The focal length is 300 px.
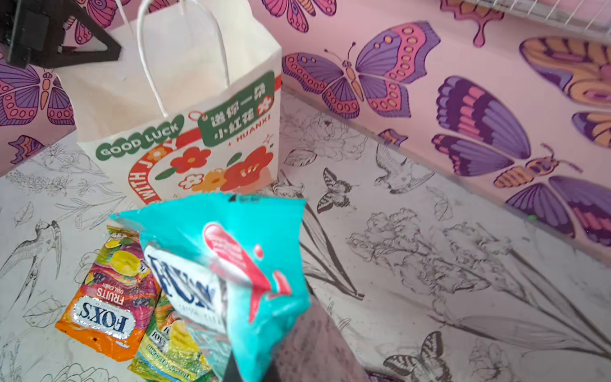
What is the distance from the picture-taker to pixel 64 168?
53.1 cm

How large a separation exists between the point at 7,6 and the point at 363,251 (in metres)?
0.51

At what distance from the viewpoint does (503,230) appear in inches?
22.32

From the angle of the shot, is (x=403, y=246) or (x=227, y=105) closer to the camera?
(x=227, y=105)

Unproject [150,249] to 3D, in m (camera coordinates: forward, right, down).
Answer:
(0.087, -0.048, 0.017)

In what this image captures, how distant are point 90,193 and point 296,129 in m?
0.42

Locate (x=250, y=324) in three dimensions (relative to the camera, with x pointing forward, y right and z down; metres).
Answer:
(0.074, -0.014, 0.031)

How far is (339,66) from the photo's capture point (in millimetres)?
642

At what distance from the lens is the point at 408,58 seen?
1.833 ft

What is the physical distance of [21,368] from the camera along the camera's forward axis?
35.4 cm

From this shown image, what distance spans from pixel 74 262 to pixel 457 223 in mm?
634

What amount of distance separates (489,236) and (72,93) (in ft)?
2.03

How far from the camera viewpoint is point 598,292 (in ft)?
1.73

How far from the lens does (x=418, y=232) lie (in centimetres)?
54.7

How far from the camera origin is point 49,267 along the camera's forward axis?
1.406ft

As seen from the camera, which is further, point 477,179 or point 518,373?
point 477,179

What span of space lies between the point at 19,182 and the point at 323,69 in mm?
657

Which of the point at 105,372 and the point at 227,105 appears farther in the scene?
the point at 105,372

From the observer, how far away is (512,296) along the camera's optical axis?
0.51m

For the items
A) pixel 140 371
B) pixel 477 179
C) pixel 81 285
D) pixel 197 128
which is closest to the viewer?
pixel 197 128

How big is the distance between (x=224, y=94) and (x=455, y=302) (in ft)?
1.39

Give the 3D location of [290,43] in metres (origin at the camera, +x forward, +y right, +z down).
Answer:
(0.674, -0.037, -0.306)

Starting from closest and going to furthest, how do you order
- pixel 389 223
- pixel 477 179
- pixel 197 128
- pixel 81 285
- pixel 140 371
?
pixel 197 128
pixel 140 371
pixel 81 285
pixel 389 223
pixel 477 179
